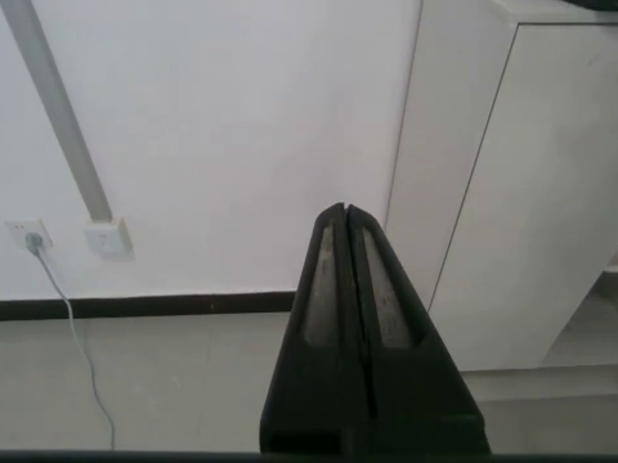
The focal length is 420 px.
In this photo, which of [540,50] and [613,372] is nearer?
[540,50]

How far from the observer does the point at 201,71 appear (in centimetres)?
51.0

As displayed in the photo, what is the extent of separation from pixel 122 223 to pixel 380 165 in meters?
0.396

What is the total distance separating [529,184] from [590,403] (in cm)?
54.5

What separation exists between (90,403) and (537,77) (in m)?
0.749

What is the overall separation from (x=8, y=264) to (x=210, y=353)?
0.359 metres

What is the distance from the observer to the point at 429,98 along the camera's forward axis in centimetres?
45.8

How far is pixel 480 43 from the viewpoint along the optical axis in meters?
0.336

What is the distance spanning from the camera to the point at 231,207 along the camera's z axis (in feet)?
2.095

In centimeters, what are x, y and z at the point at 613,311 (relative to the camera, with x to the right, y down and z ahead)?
(50.7, 13.4, 69.2)

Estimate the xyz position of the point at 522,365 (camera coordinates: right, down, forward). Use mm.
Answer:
(317, 200, 620)

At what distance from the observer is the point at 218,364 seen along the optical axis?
0.723m

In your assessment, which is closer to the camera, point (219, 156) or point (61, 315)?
point (219, 156)

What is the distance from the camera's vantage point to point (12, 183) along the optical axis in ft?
1.925

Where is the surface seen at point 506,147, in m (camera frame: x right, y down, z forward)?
(0.166, -0.071, 0.354)

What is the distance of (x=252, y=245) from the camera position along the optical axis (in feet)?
2.261

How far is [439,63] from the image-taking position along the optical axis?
1.394 feet

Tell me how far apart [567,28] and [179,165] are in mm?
470

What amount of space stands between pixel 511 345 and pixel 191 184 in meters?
0.505

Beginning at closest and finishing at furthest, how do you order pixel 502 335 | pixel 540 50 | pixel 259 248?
pixel 540 50
pixel 502 335
pixel 259 248

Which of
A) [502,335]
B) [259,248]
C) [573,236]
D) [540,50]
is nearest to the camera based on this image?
[540,50]

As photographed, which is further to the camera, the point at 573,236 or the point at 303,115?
the point at 303,115

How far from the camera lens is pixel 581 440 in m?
0.664
